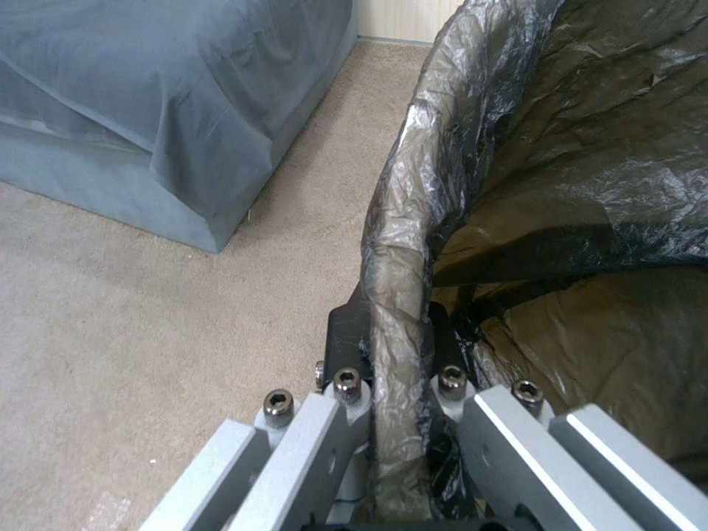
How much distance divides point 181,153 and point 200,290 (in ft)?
0.705

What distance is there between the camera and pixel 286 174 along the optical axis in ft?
2.738

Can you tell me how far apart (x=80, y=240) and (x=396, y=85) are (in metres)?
0.806

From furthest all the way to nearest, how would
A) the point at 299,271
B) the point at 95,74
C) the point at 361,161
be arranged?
the point at 361,161 > the point at 299,271 > the point at 95,74

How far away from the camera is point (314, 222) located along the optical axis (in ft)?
2.451

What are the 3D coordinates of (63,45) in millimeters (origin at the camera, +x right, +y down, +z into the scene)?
(-432, -250, 534)

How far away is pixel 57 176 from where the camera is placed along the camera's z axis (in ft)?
2.467

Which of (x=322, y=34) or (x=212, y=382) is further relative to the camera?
(x=322, y=34)

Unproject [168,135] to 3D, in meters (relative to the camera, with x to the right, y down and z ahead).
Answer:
(-0.265, -0.144, 0.516)

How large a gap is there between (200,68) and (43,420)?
0.476m

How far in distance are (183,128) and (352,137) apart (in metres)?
0.448

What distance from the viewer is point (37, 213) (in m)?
0.811

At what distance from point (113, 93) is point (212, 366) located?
0.342 meters

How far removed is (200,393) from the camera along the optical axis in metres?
0.573

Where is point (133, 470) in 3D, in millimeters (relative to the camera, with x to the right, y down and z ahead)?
(-317, 218, 516)

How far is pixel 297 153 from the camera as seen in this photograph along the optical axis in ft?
2.860

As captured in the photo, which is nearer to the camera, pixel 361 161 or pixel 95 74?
pixel 95 74

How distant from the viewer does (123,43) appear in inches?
20.65

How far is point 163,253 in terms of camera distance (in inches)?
28.80

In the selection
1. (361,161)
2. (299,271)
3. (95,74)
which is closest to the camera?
(95,74)

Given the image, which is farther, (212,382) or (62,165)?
(62,165)

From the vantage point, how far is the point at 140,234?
76.6 cm

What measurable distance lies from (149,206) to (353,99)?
54.6 centimetres
